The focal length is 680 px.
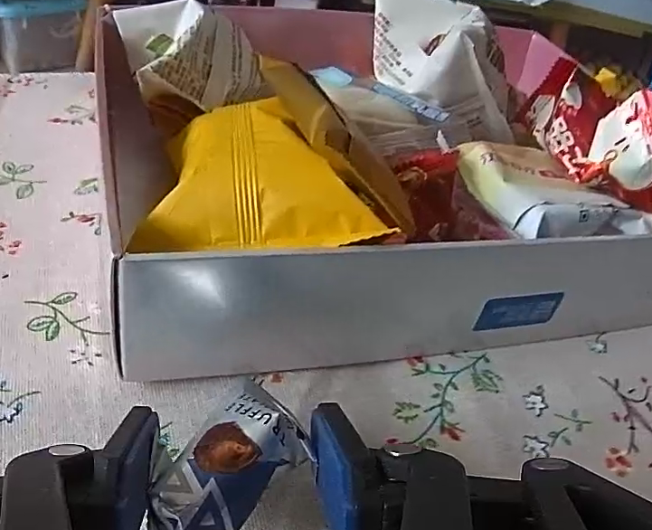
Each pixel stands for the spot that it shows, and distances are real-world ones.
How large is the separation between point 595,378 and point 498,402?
43mm

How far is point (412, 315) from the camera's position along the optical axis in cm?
20.0

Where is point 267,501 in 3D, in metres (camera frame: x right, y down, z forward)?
(-0.014, 0.062, 0.168)

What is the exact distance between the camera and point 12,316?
0.656 feet

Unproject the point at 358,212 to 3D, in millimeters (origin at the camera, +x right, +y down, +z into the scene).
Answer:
(9, -14, 185)

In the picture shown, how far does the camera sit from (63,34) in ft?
3.242

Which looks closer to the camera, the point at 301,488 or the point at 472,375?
the point at 301,488

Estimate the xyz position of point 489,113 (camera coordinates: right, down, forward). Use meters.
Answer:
(0.068, -0.061, 0.266)

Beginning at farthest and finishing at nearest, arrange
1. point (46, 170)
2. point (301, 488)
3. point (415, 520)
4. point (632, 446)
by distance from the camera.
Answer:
point (46, 170) → point (632, 446) → point (301, 488) → point (415, 520)

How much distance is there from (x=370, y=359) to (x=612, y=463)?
0.085 m

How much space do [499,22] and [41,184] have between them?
103.8 centimetres

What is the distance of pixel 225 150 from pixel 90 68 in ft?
3.062

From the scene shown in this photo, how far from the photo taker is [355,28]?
1.122 ft

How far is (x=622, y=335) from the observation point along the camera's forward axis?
0.243 meters

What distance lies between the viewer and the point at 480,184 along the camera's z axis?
0.736 feet

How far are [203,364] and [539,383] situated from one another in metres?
0.109

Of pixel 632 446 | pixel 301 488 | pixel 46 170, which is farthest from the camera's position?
pixel 46 170

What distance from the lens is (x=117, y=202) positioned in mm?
181

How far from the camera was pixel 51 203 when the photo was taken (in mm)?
248

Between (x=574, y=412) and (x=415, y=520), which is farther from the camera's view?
(x=574, y=412)

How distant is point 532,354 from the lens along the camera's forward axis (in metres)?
0.224

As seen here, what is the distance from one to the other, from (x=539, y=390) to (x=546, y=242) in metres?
0.050

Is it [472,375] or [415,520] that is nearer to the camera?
[415,520]
